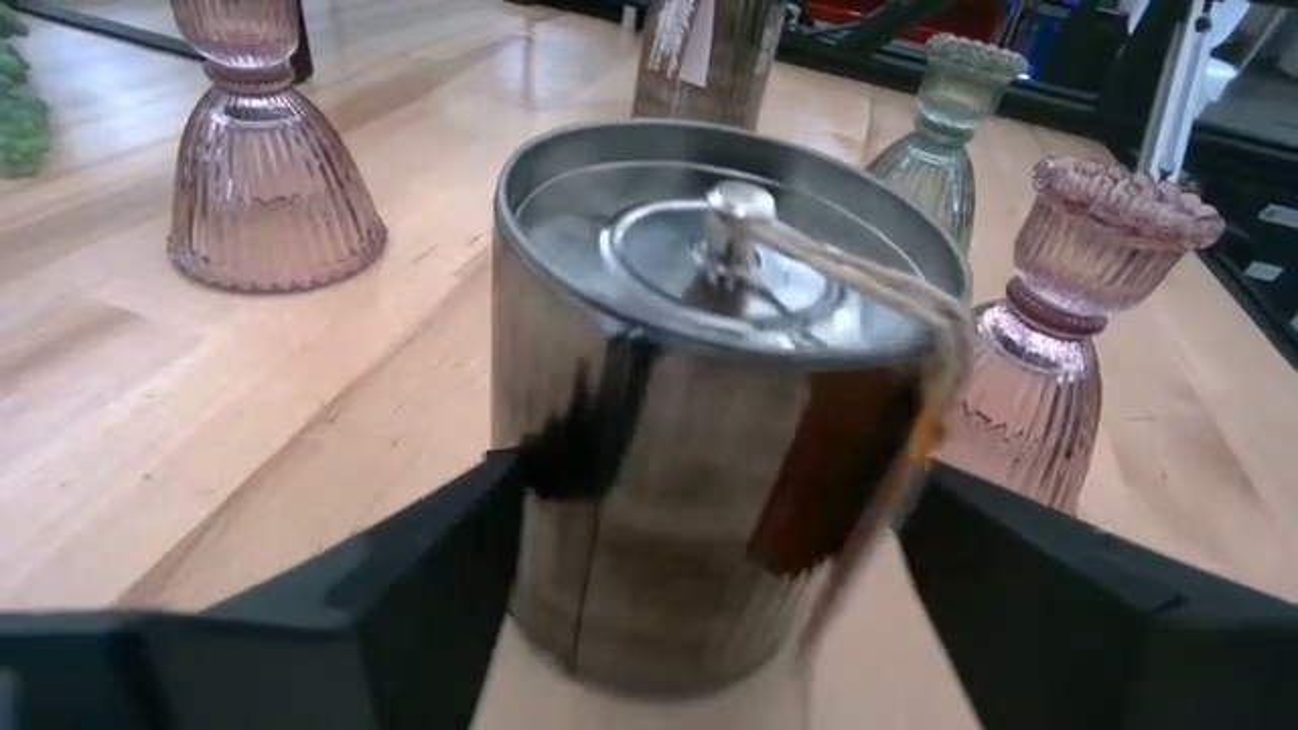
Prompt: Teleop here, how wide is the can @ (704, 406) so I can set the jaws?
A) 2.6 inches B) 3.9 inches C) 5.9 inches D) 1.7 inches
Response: A

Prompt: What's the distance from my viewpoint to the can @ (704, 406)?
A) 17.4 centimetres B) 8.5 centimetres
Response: B

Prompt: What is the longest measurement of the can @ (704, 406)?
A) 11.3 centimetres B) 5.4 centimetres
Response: A

